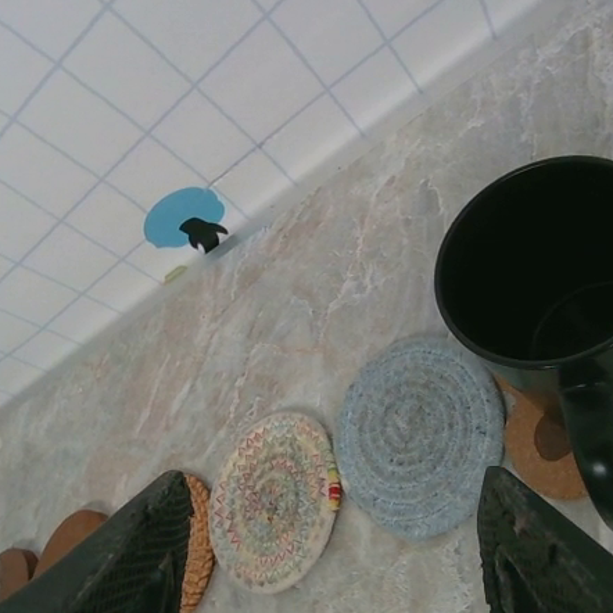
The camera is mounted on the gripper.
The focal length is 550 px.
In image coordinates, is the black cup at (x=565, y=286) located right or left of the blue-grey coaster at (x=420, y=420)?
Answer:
right
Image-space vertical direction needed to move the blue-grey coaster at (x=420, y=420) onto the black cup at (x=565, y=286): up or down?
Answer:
up
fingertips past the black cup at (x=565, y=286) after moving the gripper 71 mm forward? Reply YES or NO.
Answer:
NO
